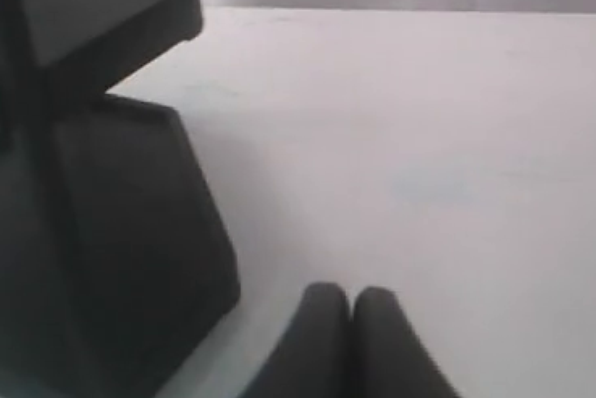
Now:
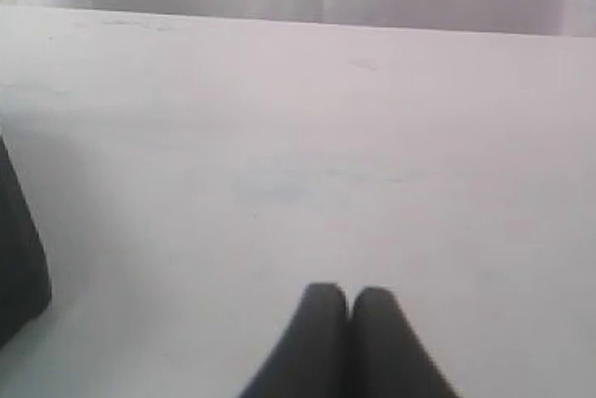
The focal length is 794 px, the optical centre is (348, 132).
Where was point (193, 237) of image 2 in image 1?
[363, 237]
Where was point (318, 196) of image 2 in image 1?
[481, 198]
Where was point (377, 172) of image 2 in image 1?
[539, 173]
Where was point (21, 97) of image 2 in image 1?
[201, 98]
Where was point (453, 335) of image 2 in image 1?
out of view
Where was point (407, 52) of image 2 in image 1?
[567, 43]
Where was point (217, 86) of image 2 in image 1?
[377, 83]
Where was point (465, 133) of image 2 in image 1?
out of view
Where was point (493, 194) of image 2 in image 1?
out of view
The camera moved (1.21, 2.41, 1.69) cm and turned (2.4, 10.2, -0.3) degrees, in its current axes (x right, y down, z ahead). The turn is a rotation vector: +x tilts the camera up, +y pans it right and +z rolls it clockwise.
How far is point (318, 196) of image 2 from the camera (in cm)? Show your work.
Match in image 1: (481, 198)
Lens distortion: small
With the camera's turn undone = (481, 198) rotated by (-2.4, -10.2, 0.3) degrees = (338, 231)
Parallax in y = 231 - 196 = 35 px
Pixels from centre = 231 - 132 = 99 px
Depth = (focal length × move down - pixels from centre × move ahead) / parallax = (794 × 2.41 - 99 × 1.69) / 35 = (1913.54 - 167.31) / 35 = 1746.23 / 35 = 49.9 cm
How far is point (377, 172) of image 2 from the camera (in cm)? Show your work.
Match in image 1: (539, 173)
Lens distortion: small
With the camera's turn undone = (539, 173) rotated by (-2.4, -10.2, 0.3) degrees = (394, 206)
Parallax in y = 206 - 172 = 34 px
Pixels from centre = 206 - 132 = 74 px
Depth = (focal length × move down - pixels from centre × move ahead) / parallax = (794 × 2.41 - 74 × 1.69) / 34 = (1913.54 - 125.06) / 34 = 1788.48 / 34 = 52.6 cm
